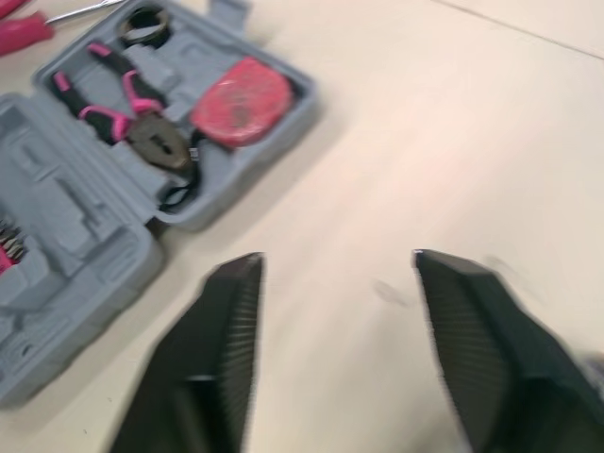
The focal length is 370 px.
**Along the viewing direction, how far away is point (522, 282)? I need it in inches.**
6.5

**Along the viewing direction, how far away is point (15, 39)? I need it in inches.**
12.7

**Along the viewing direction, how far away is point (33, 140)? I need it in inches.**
10.1

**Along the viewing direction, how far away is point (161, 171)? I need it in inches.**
8.6

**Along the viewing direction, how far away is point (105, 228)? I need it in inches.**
8.3

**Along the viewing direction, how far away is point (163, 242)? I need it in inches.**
8.3

